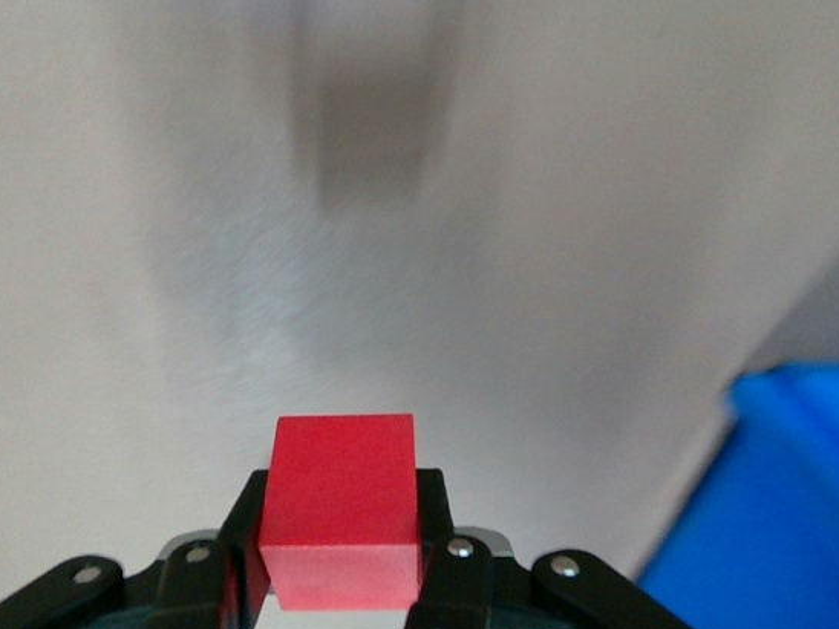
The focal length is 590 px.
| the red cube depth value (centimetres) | 14 |
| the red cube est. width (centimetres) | 4 |
